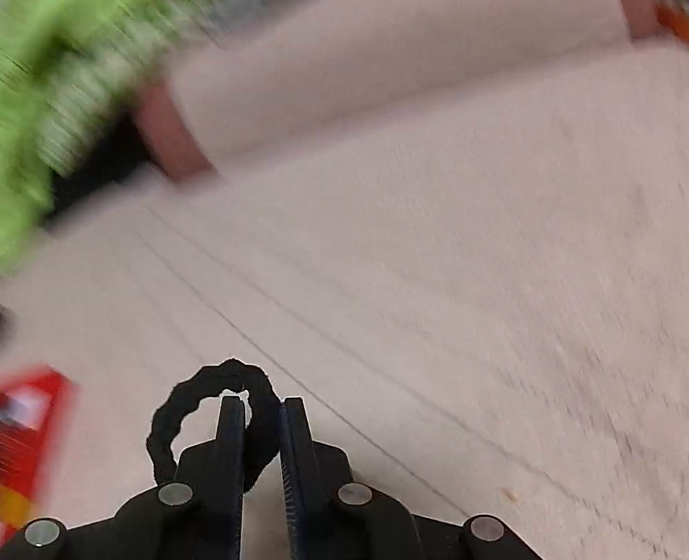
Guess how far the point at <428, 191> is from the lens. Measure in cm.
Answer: The camera is 35.1 cm from the point at <428, 191>.
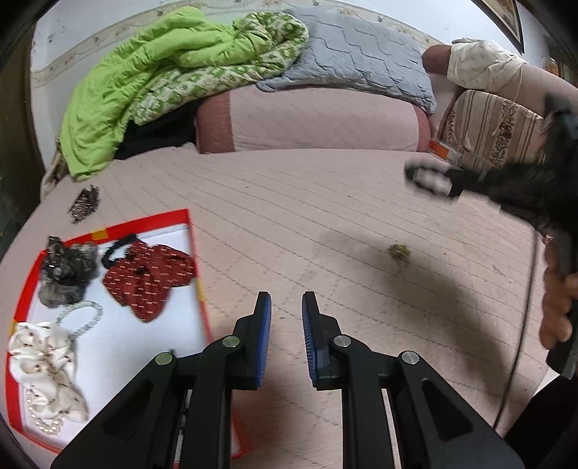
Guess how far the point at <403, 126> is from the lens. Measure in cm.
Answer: The camera is 61.0 cm from the point at <403, 126>.
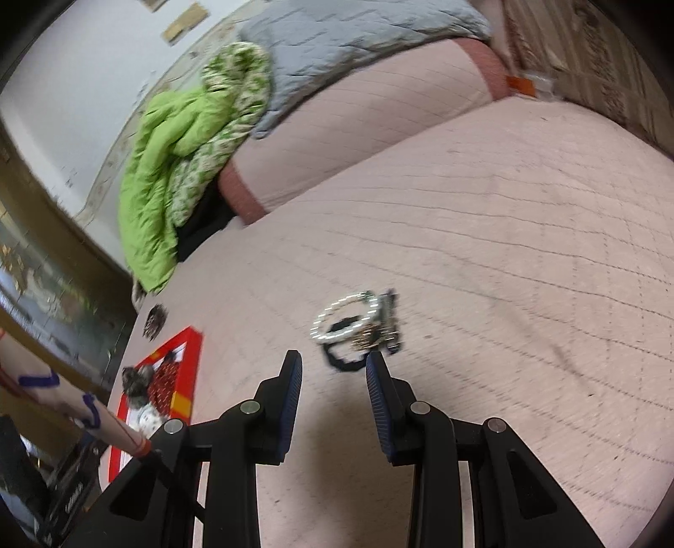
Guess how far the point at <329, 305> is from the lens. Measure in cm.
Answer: The camera is 27.9 cm from the point at <329, 305>.
